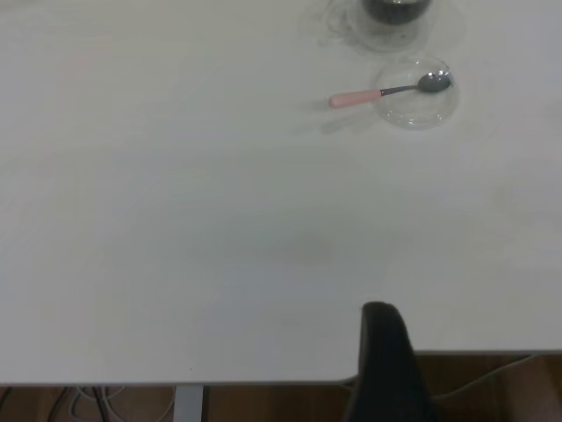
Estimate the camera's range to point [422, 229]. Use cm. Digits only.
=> 50.5
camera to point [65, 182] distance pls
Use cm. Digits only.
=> 53.4
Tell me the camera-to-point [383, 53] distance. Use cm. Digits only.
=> 59.2
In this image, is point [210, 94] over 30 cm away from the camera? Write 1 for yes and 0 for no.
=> 1
